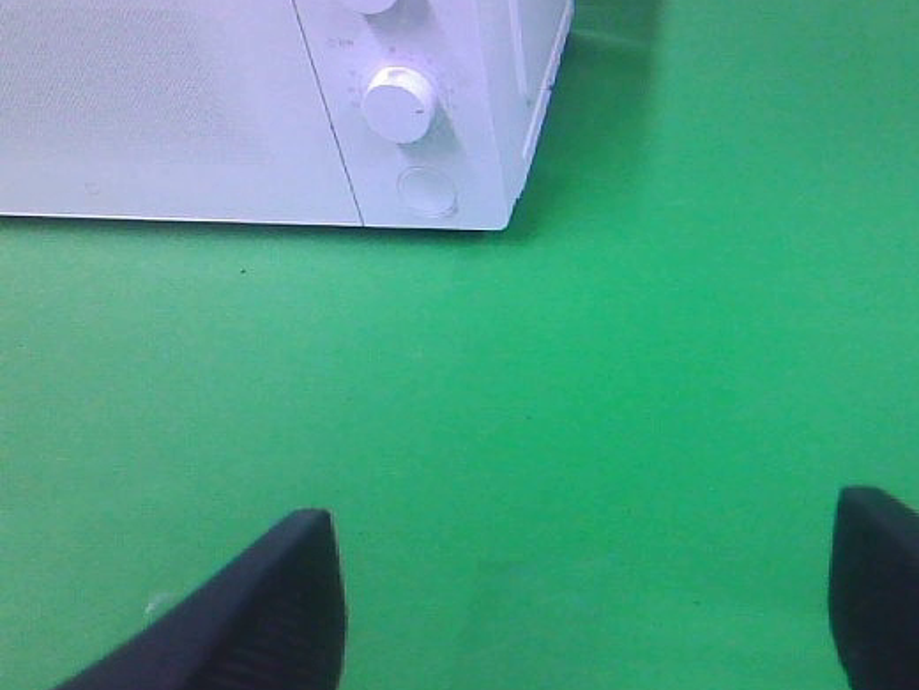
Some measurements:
Taken left-right from the claw, the white microwave located at (269,80) is located 15.2 cm left.
For the jaws to point directly at the white microwave located at (269,80), the camera frame direction is up.
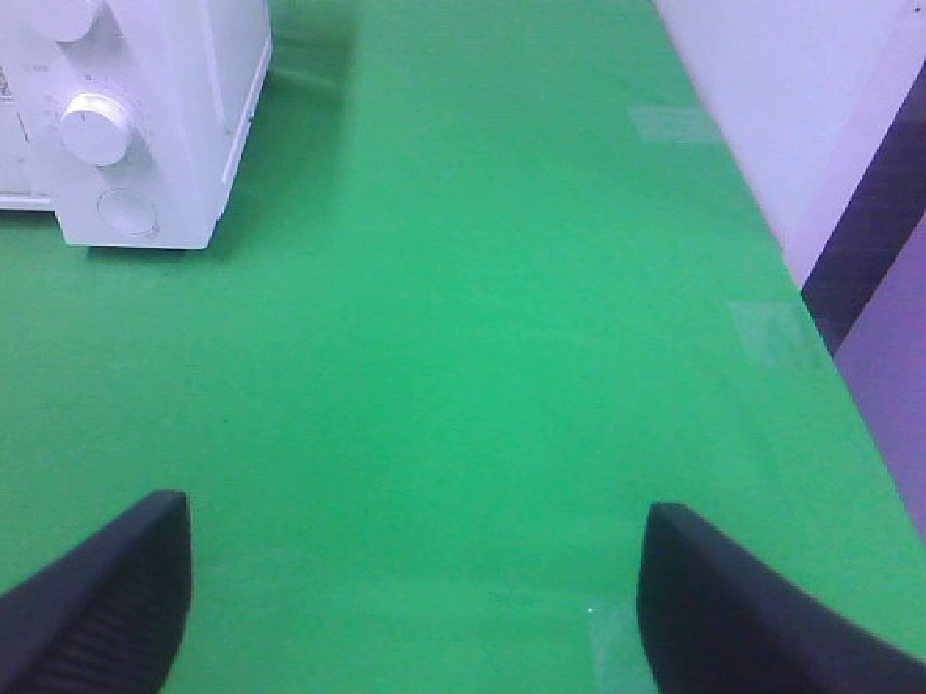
Taken left-right from the claw, the white microwave located at (102,113) is located 16.7 cm left.
For the jaws to point directly at the white microwave located at (102,113), the camera frame direction is up.
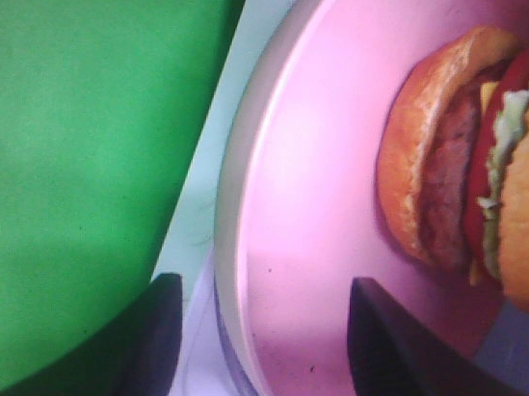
Taken left-right from the claw, the burger located at (478,164) is located 8.4 cm right.
For the jaws to point directly at the burger located at (478,164), the camera frame direction is up.
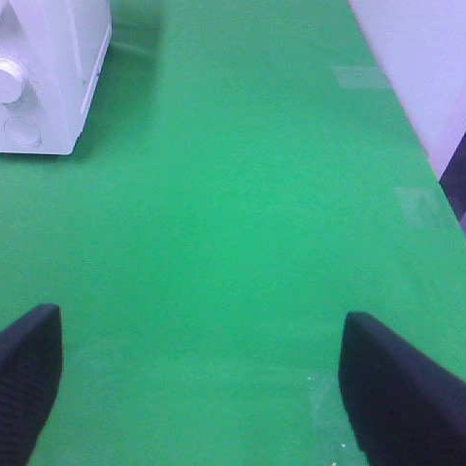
Taken left-right from the claw, the white microwave located at (5,70) is located 16.8 cm left.
For the jaws to point directly at the white microwave located at (5,70), the camera frame direction is up.
